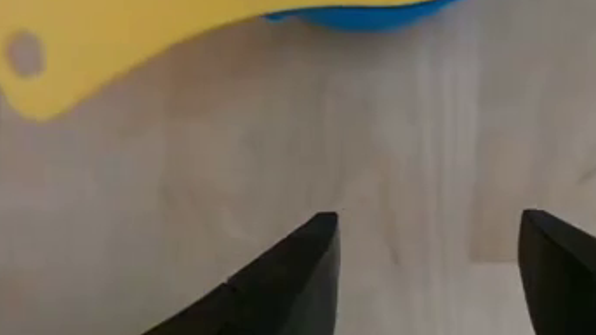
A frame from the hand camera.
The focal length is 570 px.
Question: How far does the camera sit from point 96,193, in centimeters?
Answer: Roughly 16.9cm.

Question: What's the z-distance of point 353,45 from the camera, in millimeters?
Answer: About 165mm from the camera.

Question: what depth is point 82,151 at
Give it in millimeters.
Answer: 168mm.

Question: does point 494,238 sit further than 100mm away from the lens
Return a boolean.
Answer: True

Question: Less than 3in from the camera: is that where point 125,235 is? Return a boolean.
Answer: False

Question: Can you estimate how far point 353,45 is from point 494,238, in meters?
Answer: I'd say 0.072m.

